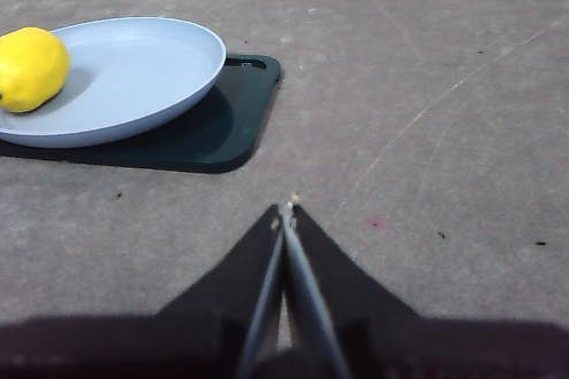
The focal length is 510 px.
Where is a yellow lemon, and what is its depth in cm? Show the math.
Position in the image: (22, 68)
Edges: (1, 36), (44, 101)
Size in pixels = √((44 - 1)² + (101 - 36)²) = 78 px
True size ≈ 5.6 cm
Depth = focal length · true size / size in pixels = 510 · 5.6 / 78 = 36.6 cm
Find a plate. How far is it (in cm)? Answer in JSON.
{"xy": [140, 70], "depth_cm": 44.1}
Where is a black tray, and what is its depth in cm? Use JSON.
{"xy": [213, 139], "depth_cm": 36.3}
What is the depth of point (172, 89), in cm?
41.0
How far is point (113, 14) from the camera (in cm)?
58.5
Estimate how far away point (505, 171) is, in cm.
33.4
